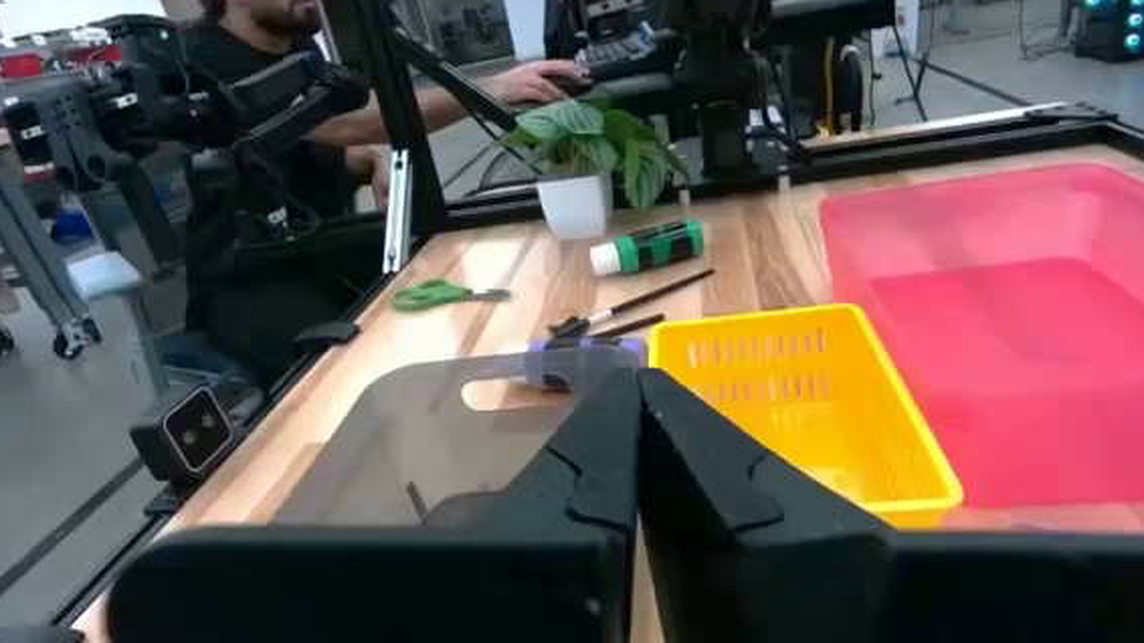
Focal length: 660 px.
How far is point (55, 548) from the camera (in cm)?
174.5
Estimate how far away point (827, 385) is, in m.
0.37
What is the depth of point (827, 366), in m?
0.37
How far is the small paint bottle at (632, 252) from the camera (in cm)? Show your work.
Physical span ≈ 10.1 cm
Edge pixels: (593, 262), (703, 235)
Span in the image = √((703 − 593)² + (262 − 235)²) = 113 px
Depth = focal length × physical span ÷ span in the image = 660 × 10.1 ÷ 113 = 59.0 cm
